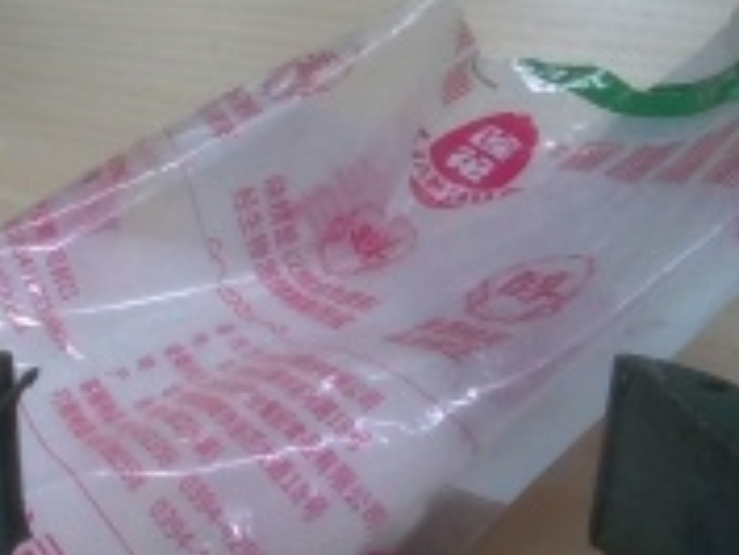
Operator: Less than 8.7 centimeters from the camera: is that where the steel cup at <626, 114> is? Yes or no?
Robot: Can't see any steel cup
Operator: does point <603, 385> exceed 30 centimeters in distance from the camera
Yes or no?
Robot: No
